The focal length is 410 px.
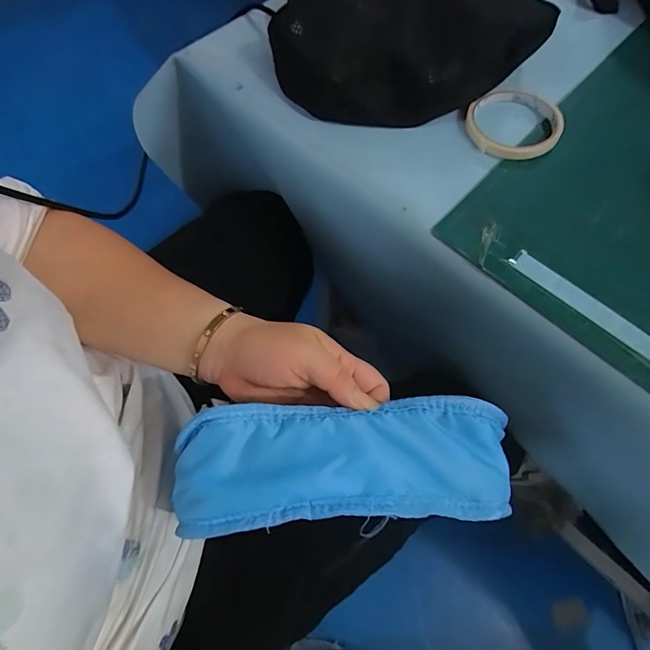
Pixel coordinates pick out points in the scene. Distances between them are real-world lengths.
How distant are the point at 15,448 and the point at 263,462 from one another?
4.81 inches

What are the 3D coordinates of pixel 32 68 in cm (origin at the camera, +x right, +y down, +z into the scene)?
(-123.3, -108.2, 173.4)

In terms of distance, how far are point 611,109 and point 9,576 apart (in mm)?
576

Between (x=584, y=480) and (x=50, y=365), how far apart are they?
0.53 meters

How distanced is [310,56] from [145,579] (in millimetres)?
442

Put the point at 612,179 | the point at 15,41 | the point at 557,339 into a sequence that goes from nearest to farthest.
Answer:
the point at 557,339, the point at 612,179, the point at 15,41

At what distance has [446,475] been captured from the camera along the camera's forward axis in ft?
0.83

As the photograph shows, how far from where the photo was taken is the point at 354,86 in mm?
382

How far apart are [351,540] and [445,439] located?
0.25m

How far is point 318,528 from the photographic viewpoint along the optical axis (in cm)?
44.8

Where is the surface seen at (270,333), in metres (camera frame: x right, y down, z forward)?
(-0.036, 0.006, 0.271)

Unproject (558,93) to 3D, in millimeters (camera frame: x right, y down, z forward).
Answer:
(247, -244, 435)

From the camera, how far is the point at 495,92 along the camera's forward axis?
418 millimetres

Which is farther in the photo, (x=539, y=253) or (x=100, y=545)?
(x=539, y=253)

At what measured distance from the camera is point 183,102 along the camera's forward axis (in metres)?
0.48

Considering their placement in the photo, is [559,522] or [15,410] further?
[559,522]

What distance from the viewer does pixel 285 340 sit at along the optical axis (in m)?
0.27

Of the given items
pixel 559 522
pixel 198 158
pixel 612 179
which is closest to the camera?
pixel 612 179

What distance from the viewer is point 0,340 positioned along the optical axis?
0.20 m

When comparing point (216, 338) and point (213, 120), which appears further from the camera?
point (213, 120)

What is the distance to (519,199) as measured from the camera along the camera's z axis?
1.198ft

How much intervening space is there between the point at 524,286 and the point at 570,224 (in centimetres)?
7.7

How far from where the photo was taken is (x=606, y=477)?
0.43 m
